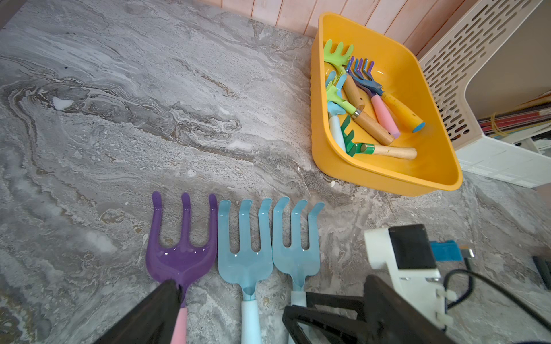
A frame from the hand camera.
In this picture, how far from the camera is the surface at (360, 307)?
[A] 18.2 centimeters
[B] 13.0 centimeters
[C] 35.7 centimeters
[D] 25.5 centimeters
A
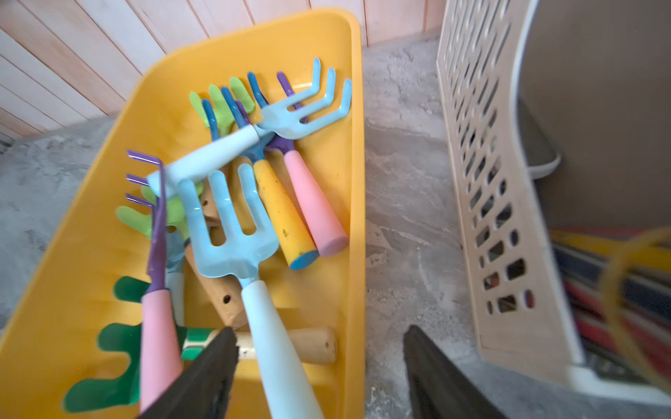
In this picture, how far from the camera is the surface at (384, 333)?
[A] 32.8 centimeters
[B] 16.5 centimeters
B
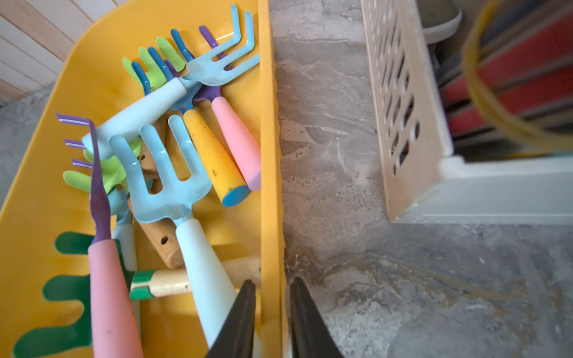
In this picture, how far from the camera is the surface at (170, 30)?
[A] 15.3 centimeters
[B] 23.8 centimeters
B
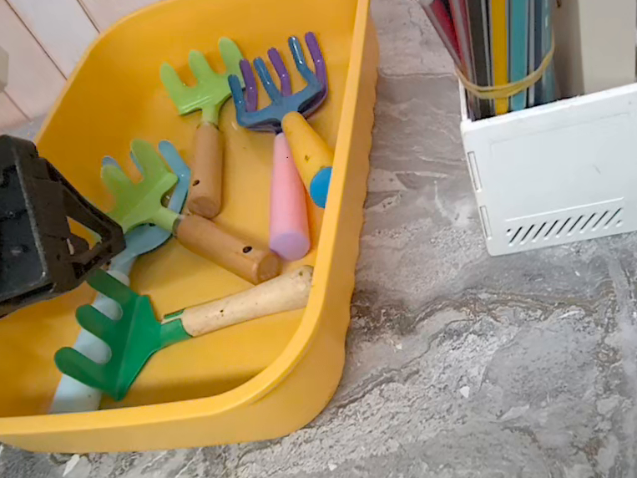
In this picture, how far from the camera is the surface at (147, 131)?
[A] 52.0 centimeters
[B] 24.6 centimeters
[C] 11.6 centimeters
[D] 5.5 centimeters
A
